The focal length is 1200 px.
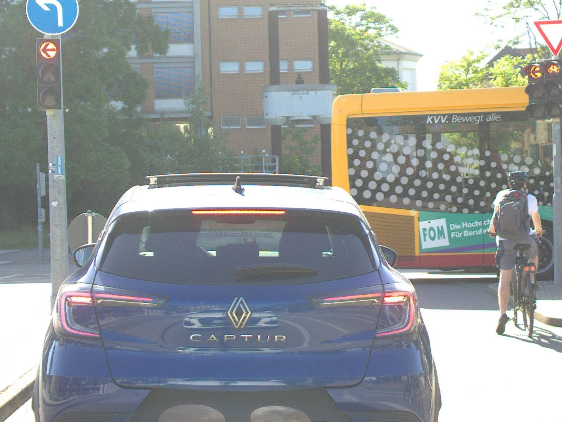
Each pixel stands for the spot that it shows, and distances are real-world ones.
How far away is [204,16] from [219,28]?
1.26 m

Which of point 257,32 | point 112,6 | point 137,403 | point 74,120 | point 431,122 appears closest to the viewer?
point 137,403

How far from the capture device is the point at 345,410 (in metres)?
4.89

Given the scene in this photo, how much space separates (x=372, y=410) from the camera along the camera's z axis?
4.88m

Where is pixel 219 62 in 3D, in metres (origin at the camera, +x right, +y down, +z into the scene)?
(-4.04, -9.76, 79.39)

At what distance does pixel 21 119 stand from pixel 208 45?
28605mm

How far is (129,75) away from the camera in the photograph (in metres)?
59.0

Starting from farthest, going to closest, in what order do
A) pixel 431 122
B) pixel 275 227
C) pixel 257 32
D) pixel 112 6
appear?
pixel 257 32
pixel 112 6
pixel 431 122
pixel 275 227

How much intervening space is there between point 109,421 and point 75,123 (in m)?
48.4

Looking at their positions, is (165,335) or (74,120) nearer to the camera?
(165,335)

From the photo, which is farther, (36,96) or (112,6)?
(112,6)

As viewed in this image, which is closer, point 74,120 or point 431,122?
point 431,122

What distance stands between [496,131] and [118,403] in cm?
1694

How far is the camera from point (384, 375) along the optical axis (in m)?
4.93

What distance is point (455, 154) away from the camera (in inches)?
761

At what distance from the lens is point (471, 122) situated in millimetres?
19242

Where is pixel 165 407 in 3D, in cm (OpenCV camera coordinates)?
(-46, 78, 484)

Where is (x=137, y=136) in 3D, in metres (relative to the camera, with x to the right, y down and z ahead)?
(-7.41, -3.82, 62.07)

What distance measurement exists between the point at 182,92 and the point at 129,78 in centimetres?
2058

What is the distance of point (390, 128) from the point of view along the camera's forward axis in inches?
861

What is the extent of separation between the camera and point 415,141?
63.9 feet

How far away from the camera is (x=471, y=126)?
63.1 feet

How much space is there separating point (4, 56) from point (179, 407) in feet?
156
